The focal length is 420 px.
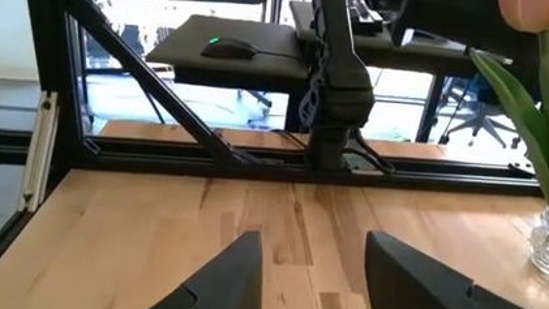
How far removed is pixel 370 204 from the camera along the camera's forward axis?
580 mm

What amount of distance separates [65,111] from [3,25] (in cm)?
328.0

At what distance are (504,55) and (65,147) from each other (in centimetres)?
52.4

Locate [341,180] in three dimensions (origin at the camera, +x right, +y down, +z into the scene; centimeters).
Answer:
(9.8, 3.9, 61.9)

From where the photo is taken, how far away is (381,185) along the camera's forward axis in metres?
0.63

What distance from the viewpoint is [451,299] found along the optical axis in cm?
6.8

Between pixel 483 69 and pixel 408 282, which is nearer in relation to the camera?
pixel 408 282

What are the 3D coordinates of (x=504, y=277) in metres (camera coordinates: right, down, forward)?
(0.258, 0.138, 0.463)

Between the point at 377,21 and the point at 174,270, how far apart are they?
2.386 feet

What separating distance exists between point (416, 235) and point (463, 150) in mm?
306

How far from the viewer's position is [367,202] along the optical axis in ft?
1.91

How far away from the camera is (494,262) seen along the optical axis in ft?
1.60

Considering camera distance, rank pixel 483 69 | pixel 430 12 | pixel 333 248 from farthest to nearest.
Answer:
pixel 333 248 > pixel 430 12 > pixel 483 69

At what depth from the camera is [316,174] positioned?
614 mm

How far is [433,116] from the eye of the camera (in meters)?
2.80

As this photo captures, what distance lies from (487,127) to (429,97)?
776 mm

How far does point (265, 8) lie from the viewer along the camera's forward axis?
3.07 metres

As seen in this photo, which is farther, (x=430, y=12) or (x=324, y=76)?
(x=324, y=76)

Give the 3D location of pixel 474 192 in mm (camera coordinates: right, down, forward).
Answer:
(306, 58, 640)

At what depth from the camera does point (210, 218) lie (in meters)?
0.51

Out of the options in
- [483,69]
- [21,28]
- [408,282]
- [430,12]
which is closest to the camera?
[408,282]

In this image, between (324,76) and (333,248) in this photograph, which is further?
(324,76)

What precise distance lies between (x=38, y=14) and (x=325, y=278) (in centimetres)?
44.2
